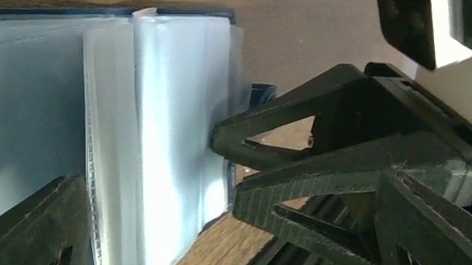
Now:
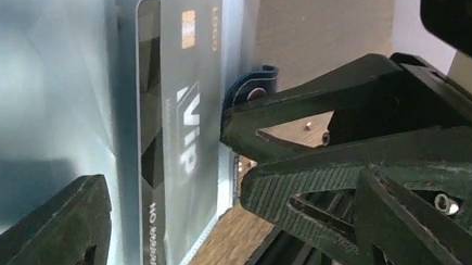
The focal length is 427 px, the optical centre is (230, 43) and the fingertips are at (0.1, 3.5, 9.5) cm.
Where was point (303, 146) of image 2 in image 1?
[289, 149]
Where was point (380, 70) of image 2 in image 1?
[345, 79]
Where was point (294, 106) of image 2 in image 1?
[273, 117]
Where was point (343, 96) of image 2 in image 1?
[314, 104]
